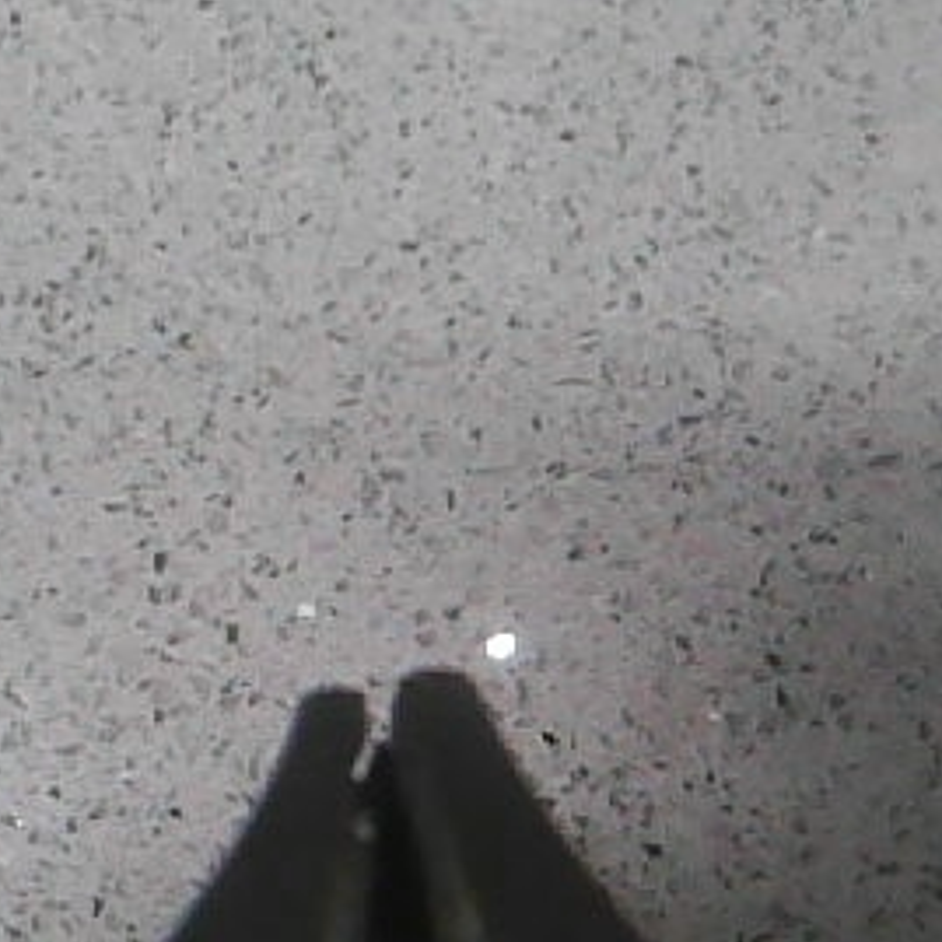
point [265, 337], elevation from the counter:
0.0 centimetres
